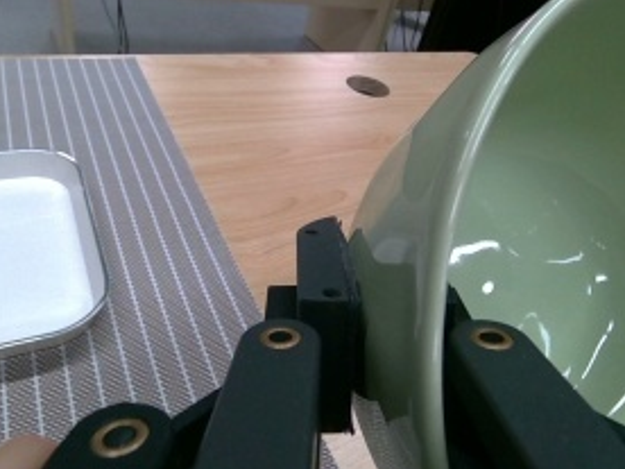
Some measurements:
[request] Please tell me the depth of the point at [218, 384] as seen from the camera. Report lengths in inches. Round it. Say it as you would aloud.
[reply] nine inches
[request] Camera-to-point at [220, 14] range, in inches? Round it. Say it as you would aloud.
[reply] ninety-four inches
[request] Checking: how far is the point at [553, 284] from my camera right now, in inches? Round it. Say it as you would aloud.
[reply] five inches
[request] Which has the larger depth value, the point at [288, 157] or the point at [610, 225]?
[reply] the point at [288, 157]
